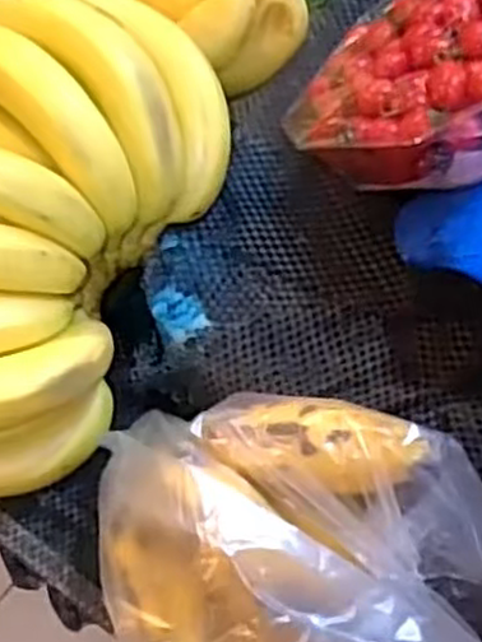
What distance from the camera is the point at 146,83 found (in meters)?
0.492

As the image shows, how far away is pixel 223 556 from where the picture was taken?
41.5 cm

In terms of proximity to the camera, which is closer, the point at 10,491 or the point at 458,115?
the point at 458,115

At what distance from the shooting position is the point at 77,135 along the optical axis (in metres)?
0.474

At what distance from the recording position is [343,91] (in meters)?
0.520

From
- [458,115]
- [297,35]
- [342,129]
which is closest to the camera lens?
[458,115]

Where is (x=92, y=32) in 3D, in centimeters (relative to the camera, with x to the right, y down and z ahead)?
(-8.0, -15.5, 49.5)

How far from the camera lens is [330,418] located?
459 mm

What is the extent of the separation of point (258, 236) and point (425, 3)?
15.6 centimetres

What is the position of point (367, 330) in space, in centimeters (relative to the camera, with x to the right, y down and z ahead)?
(7.1, 0.6, 52.5)

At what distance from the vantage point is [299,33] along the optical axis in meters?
0.572

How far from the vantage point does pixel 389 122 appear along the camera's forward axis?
18.84 inches

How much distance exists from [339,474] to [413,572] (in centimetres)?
6.4

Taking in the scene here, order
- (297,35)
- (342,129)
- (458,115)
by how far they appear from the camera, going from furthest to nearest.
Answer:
(297,35)
(342,129)
(458,115)

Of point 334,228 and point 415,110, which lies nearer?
point 415,110

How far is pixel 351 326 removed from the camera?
526 millimetres

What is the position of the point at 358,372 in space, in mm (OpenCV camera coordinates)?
(66, 29, 517)

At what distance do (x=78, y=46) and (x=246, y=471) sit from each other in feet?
0.797

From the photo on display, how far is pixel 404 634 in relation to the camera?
42.9 centimetres

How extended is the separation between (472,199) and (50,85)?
226 mm

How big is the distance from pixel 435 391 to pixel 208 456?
13.5 cm

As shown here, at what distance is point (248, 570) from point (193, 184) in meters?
0.222

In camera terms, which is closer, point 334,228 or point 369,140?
point 369,140
